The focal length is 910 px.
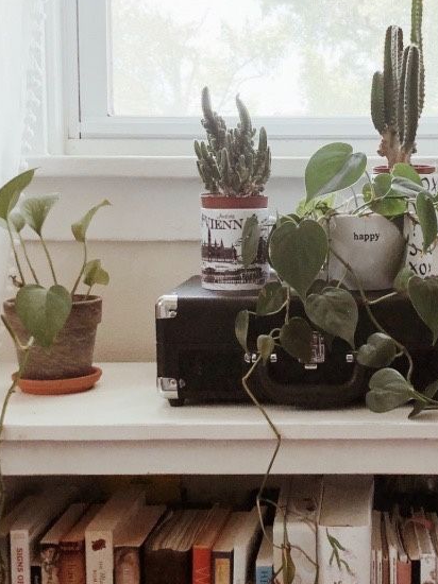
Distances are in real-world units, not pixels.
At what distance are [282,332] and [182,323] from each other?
13 cm

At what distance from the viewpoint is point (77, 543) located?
3.79 feet

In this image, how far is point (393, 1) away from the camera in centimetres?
149

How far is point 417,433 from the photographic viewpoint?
3.34 feet

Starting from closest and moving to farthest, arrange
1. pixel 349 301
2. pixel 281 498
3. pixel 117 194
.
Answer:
pixel 349 301, pixel 281 498, pixel 117 194

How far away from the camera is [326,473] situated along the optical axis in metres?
1.10

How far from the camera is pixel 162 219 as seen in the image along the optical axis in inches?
56.2

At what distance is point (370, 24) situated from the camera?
4.91ft

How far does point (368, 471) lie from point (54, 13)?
35.8 inches

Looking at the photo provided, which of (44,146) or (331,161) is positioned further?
(44,146)

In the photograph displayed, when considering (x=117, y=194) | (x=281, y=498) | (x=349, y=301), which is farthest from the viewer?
(x=117, y=194)

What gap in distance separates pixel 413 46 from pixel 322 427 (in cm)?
50

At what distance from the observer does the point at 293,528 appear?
3.55 ft

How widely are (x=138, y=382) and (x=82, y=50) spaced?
23.9 inches

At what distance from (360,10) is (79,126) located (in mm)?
508

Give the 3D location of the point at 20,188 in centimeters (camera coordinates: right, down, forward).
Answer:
(-24, -13, 115)

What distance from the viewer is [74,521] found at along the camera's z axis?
1.23 metres

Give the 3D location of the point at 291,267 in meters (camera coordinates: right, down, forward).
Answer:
(0.08, -0.03, 1.01)

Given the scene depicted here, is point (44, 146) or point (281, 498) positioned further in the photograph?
point (44, 146)

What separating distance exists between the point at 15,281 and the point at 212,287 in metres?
0.35

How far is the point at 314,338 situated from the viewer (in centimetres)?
106

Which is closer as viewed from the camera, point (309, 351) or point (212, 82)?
point (309, 351)

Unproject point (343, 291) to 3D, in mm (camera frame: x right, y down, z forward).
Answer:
(138, -1, 1005)
